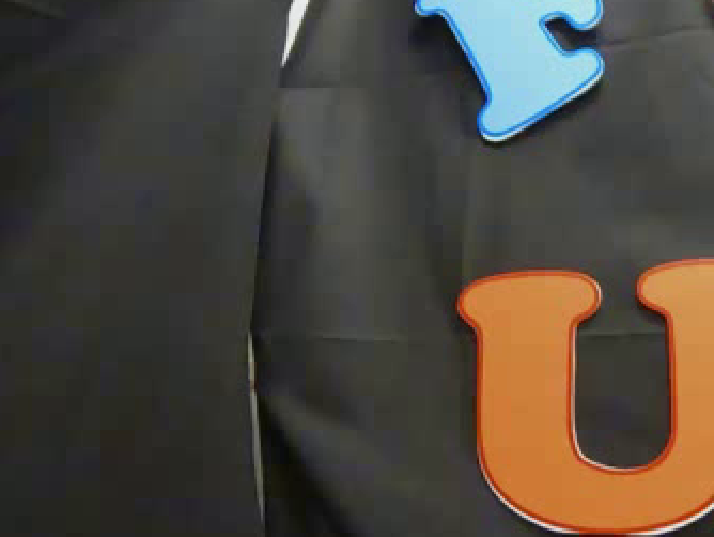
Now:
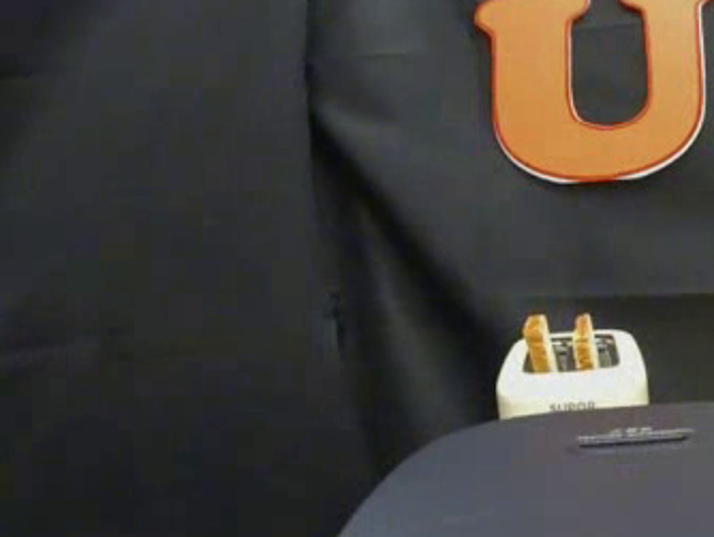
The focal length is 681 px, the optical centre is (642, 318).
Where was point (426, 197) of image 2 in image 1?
[393, 525]
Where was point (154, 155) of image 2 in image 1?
[69, 440]
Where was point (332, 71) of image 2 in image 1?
[285, 351]
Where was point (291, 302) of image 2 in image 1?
out of view
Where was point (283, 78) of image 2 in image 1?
[227, 349]
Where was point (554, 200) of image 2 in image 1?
out of view
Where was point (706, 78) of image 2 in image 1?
out of view
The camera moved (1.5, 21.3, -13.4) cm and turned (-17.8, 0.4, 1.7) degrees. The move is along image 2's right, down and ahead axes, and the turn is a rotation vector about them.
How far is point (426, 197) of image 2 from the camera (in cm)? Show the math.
In image 1: (393, 525)
Lens distortion: too large to triangulate
Estimated depth: about 81.1 cm
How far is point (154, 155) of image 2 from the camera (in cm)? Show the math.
In image 1: (69, 440)
Lens distortion: too large to triangulate
Estimated depth: about 61.9 cm
